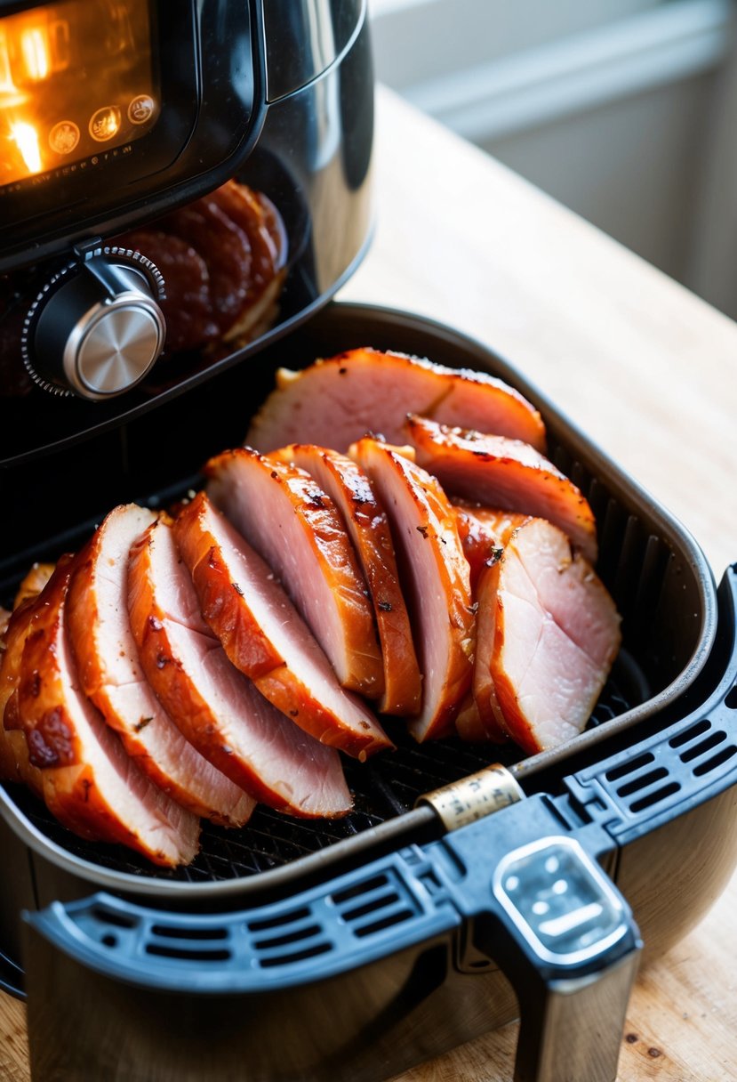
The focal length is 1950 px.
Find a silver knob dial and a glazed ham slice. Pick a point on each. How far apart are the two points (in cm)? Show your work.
Silver knob dial: pixel (96, 327), depth ≈ 65.0 cm
Glazed ham slice: pixel (129, 677), depth ≈ 66.5 cm
Difference across the image ≈ 11.8 cm
Depth difference = 66.5 - 65.0 = 1.5 cm
Distance = √(difference across the image² + depth difference²) = √(11.8² + 1.5²) = 11.9 cm
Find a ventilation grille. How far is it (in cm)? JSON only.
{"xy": [262, 925], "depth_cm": 58.5}
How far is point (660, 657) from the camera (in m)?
0.74
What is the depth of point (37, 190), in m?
0.62
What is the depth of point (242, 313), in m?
0.73
